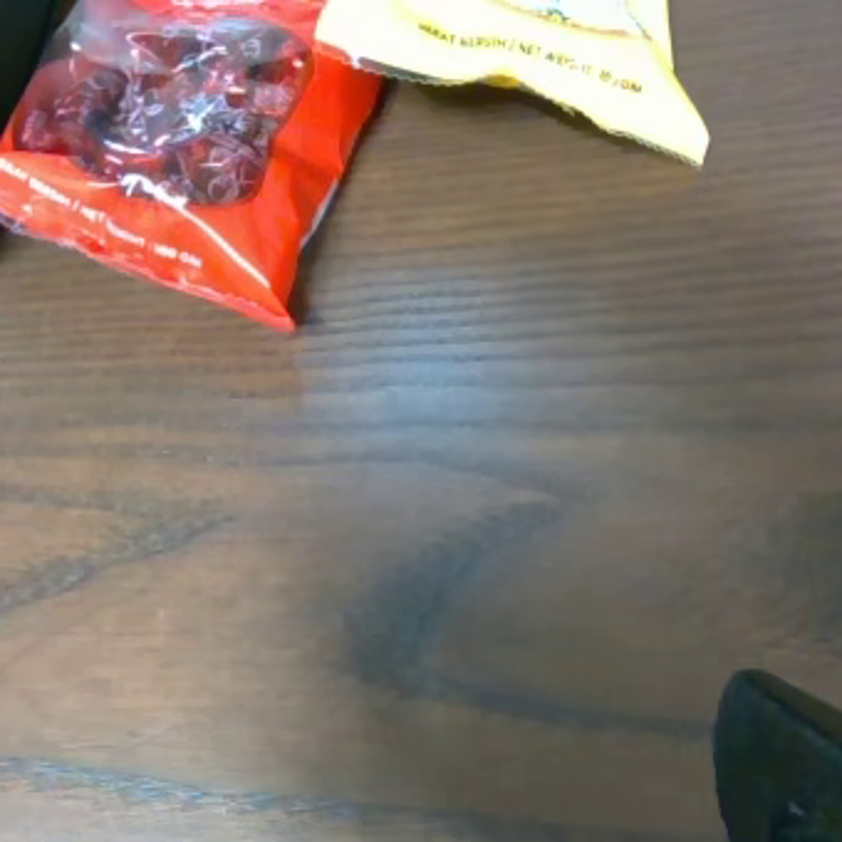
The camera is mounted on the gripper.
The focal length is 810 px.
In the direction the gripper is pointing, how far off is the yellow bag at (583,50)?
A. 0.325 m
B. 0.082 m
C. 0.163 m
C. 0.163 m
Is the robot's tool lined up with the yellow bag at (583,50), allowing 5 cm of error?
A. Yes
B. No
B. No
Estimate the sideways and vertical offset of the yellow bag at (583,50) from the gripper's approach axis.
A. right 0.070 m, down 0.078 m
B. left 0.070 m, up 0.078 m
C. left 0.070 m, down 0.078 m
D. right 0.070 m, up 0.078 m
D. right 0.070 m, up 0.078 m
